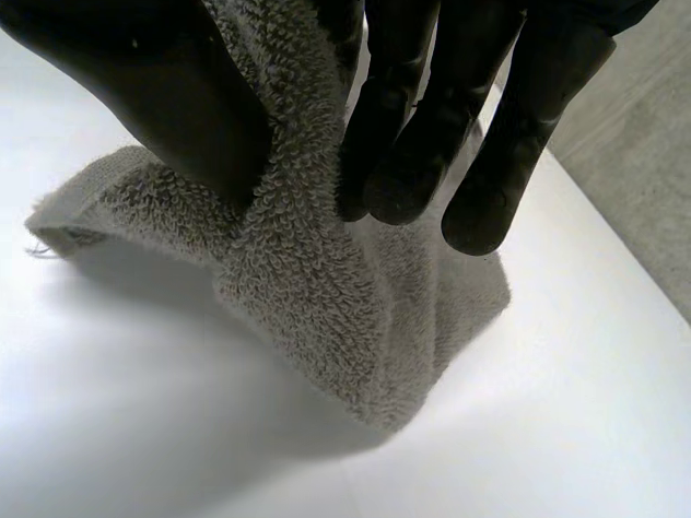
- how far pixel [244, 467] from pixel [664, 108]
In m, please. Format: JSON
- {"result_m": 0.634}
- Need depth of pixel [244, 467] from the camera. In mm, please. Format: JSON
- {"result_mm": 171}
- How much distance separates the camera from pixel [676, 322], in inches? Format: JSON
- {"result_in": 20.2}
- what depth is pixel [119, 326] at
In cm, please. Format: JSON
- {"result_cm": 18.0}
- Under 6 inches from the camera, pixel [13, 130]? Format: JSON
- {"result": false}
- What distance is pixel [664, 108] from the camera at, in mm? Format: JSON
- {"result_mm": 538}
